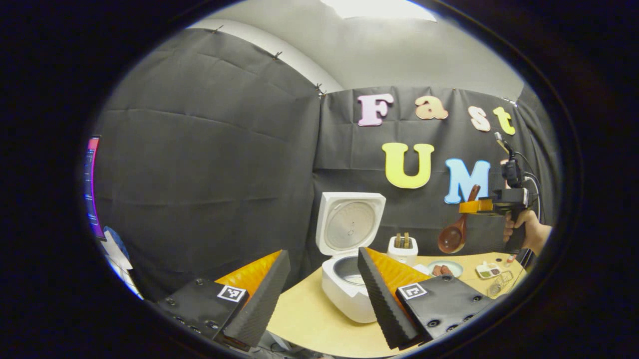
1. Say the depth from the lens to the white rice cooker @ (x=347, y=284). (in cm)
39.8cm
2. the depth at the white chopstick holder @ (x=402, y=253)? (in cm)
55.9cm
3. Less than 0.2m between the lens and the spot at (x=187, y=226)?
No
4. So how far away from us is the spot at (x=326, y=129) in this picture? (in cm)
131.7cm
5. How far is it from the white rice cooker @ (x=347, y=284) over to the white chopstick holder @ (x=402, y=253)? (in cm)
31.5cm
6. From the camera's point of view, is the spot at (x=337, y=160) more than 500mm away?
Yes
